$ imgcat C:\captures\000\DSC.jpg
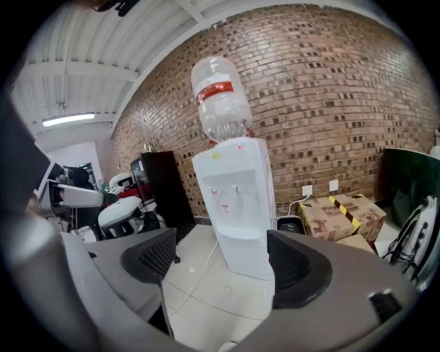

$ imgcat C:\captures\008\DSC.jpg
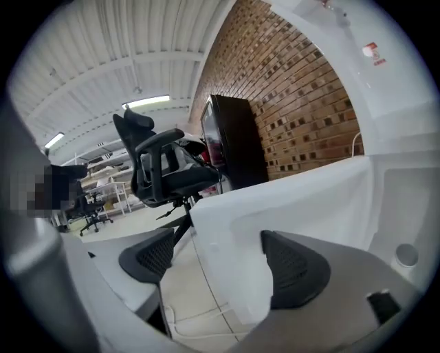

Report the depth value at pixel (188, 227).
roughly 0.651 metres
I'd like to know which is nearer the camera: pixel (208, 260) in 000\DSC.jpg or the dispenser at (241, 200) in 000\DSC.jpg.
the dispenser at (241, 200) in 000\DSC.jpg
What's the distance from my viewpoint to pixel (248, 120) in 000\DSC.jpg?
roughly 0.411 metres
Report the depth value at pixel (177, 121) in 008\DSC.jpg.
roughly 3.140 metres
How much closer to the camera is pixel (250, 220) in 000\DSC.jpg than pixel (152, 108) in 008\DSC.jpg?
2.097 metres
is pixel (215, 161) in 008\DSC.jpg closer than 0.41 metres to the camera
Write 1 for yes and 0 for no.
0
